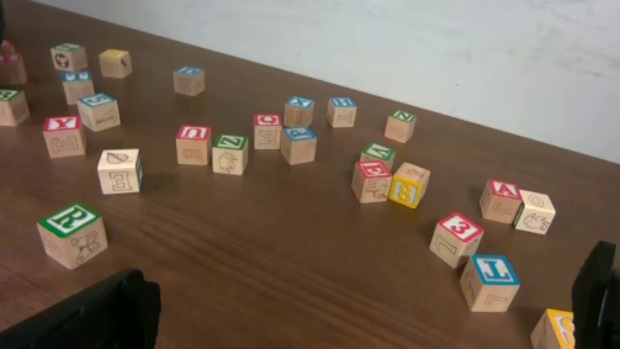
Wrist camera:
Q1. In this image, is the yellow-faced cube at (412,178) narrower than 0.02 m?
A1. No.

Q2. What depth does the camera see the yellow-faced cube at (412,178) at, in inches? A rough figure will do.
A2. Roughly 16 in.

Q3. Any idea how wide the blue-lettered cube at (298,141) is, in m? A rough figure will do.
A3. Roughly 0.04 m.

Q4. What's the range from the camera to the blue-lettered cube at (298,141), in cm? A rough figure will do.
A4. Roughly 43 cm.

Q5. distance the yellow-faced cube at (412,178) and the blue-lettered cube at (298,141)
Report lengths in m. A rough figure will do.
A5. Roughly 0.13 m.

